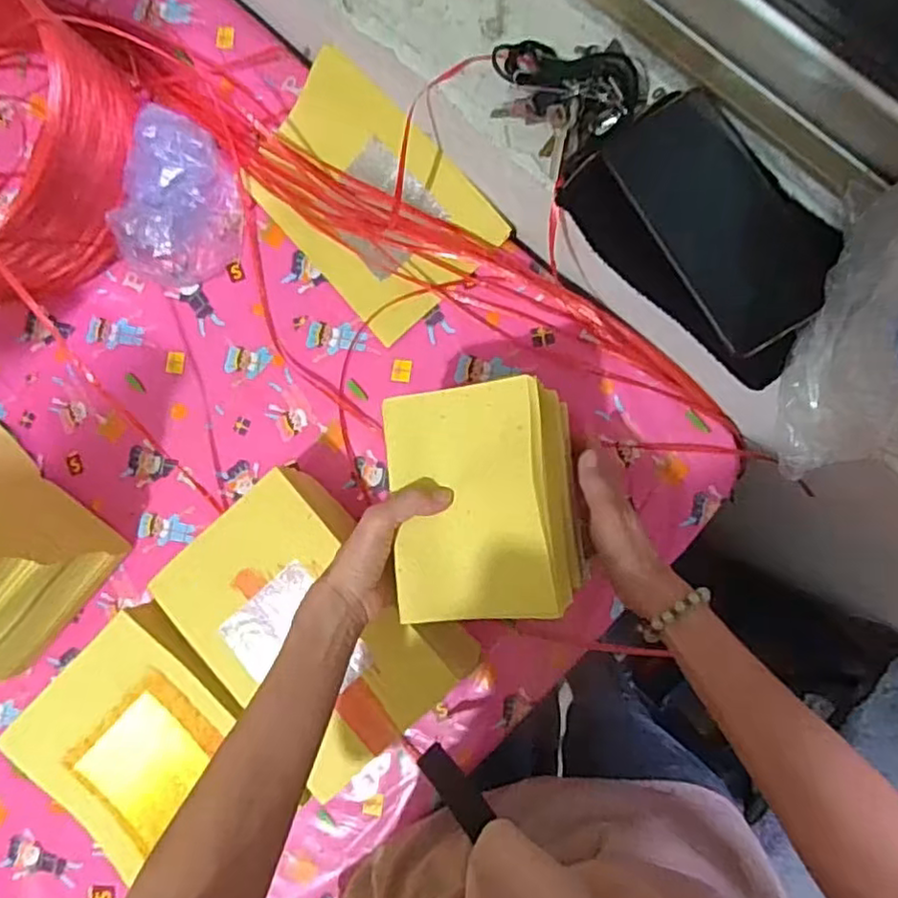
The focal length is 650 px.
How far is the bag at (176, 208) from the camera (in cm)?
61.1
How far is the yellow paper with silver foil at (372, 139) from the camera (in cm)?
60.6
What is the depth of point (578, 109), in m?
0.434
